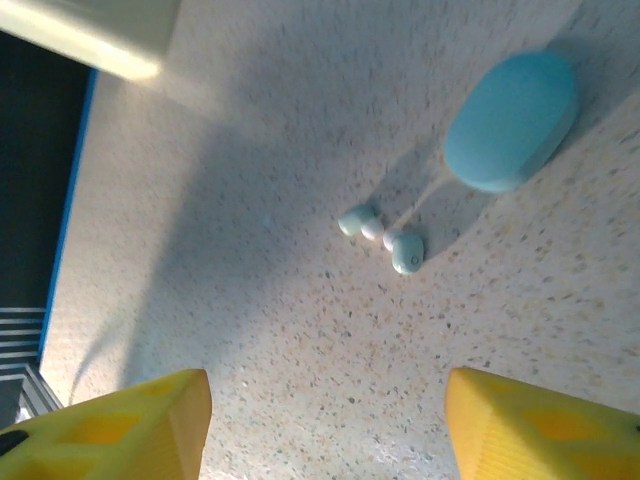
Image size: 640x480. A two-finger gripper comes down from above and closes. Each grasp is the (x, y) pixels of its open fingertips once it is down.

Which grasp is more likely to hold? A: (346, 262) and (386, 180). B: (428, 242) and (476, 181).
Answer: A

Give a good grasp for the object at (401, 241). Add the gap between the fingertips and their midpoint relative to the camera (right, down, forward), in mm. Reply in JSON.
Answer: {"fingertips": [[341, 207], [441, 275]], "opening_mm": 77, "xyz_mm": [36, -4, 217]}

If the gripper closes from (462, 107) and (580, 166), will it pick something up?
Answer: Yes

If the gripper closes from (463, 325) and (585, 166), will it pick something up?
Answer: No

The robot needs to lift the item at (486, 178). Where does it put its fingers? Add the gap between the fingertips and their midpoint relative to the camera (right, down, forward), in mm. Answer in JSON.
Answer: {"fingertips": [[456, 209], [576, 44]], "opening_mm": 84, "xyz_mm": [87, -51, 176]}

